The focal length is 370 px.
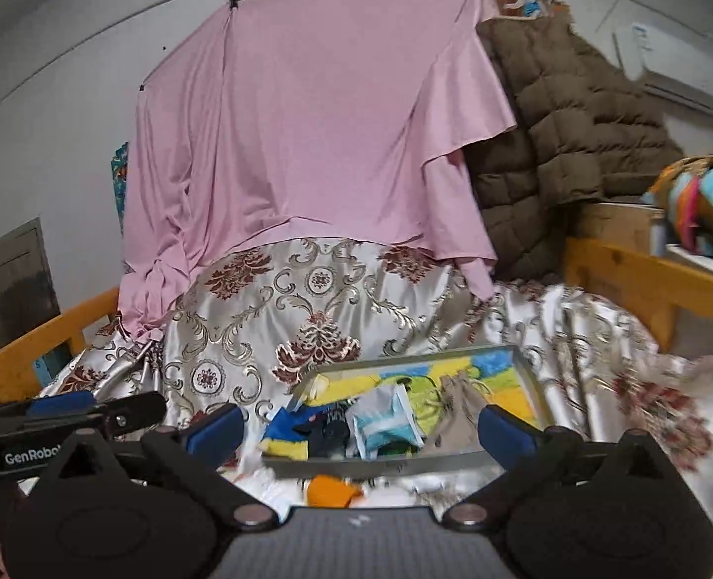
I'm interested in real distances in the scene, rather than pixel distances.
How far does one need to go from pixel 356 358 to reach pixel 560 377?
0.340 m

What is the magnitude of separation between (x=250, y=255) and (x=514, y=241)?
1.889ft

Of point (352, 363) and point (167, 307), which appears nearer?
point (352, 363)

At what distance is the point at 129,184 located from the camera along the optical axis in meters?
1.028

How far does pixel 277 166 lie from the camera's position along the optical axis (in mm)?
1005

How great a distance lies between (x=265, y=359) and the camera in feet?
2.025

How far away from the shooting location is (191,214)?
103.7cm

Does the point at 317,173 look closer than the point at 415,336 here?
No

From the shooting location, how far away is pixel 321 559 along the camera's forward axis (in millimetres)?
41

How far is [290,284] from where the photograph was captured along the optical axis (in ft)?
2.339

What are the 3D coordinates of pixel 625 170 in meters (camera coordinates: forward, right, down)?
(0.581, 0.549, -0.260)

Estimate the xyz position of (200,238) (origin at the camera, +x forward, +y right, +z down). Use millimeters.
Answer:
(1026, -463, -158)

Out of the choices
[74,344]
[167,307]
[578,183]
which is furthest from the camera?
[167,307]

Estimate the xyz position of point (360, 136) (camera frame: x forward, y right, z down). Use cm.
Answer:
(101.8, 1.1, -45.1)

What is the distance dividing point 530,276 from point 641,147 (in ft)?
1.333

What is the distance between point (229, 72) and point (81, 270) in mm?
931

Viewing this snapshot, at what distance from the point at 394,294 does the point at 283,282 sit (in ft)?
0.713

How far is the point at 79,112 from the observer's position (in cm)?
102.0

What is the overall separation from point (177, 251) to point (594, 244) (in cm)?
103.4

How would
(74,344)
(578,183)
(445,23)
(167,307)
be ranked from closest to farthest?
(578,183) < (74,344) < (167,307) < (445,23)

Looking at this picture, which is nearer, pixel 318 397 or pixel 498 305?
pixel 318 397

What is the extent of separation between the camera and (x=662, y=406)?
0.839 feet

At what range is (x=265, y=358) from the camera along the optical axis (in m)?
0.618
